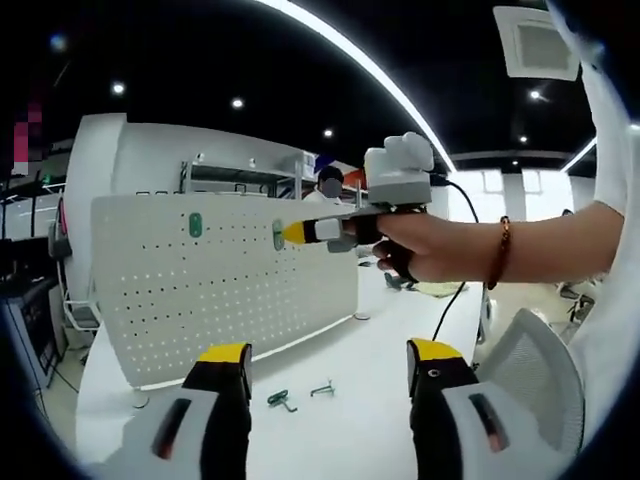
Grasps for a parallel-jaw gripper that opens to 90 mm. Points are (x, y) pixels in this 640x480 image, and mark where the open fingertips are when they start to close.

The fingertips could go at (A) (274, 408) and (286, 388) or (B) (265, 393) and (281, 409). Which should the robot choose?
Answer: B

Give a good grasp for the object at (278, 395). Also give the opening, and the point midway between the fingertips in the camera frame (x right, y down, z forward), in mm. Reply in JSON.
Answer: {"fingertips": [[257, 407], [299, 391]], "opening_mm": 86, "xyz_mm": [-83, 276, 297]}

